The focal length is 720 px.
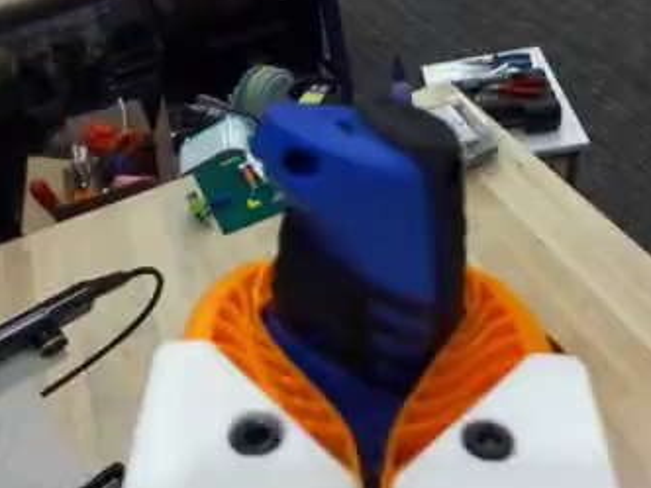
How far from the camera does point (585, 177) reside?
7.427ft

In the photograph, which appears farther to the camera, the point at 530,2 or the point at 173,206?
the point at 530,2

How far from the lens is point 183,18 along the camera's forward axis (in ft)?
9.16

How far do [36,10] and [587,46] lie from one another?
2070 millimetres

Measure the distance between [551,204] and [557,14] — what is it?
8.315 feet

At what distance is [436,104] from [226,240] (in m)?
0.40

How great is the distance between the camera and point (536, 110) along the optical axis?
148.0cm

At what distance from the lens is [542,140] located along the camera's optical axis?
149.6 centimetres

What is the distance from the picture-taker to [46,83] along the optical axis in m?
2.91

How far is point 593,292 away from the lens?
81.3 cm

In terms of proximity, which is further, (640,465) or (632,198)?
(632,198)

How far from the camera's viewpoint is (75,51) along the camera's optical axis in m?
3.10

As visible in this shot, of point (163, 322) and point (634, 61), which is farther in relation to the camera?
point (634, 61)

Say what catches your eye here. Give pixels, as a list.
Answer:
- blue screwdriver (361, 218)

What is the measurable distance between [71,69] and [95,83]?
0.585 ft

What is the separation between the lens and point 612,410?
691 mm

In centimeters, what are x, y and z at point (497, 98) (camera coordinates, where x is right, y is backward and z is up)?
(36.3, -150.6, 30.7)

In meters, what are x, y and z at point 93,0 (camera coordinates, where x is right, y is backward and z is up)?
(-0.723, -2.265, 0.759)
